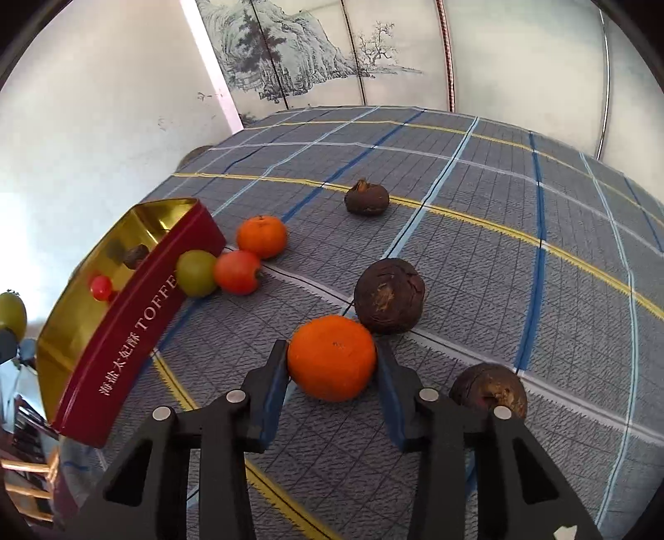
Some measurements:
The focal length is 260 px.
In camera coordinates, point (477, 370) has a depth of 0.09 m.
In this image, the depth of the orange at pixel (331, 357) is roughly 0.10 m.
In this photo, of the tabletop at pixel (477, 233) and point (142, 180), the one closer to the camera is the tabletop at pixel (477, 233).
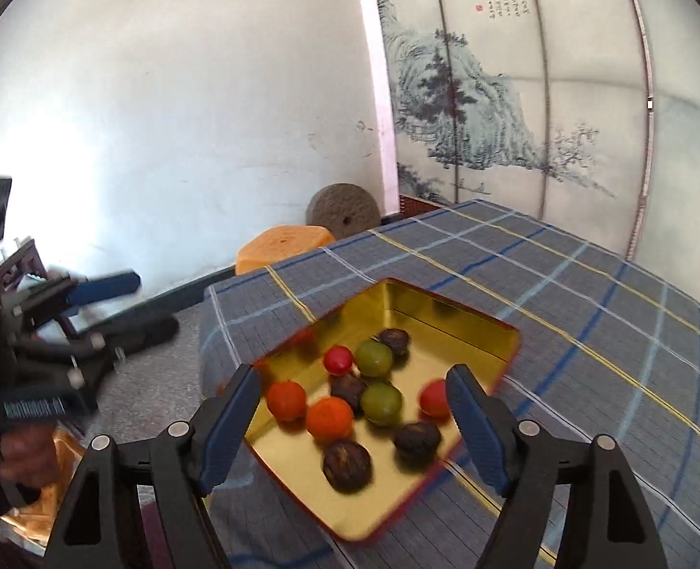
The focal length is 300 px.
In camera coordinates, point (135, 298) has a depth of 1.41 m.
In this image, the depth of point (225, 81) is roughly 1.17 m.
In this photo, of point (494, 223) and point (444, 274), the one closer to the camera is point (444, 274).
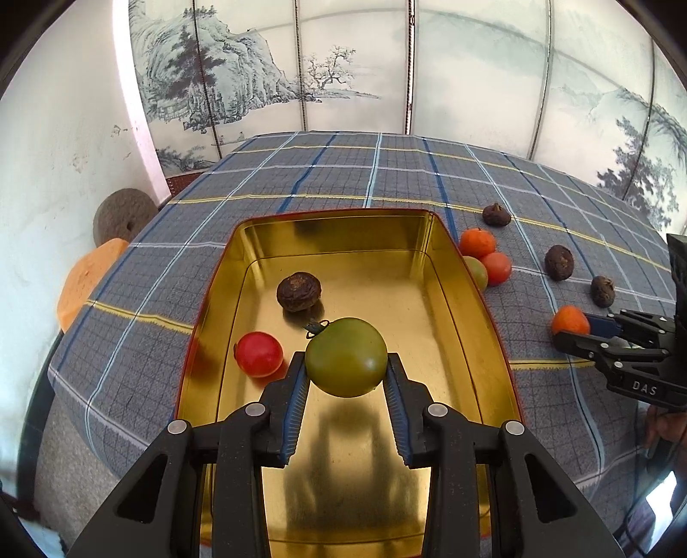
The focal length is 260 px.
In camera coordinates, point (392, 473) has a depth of 0.13 m.
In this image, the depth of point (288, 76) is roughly 0.83 m.
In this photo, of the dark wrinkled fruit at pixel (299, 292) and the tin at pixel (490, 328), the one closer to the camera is the tin.
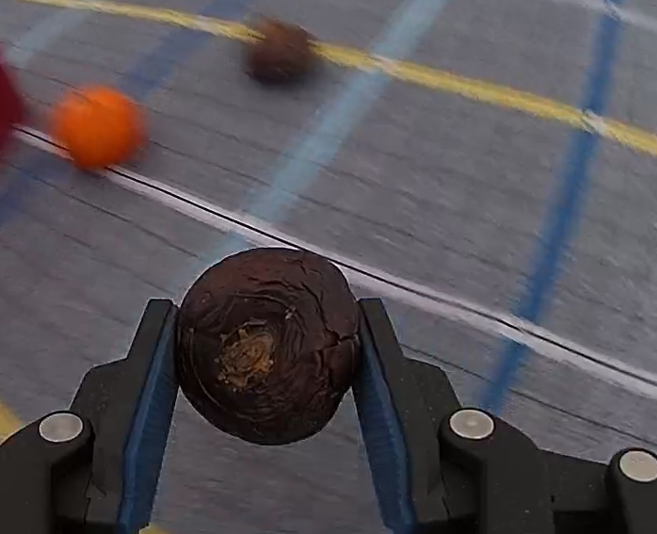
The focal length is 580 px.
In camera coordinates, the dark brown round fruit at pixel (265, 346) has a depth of 0.10 m.
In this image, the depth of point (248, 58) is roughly 0.25 m.
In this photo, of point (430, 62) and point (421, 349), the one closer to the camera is point (421, 349).
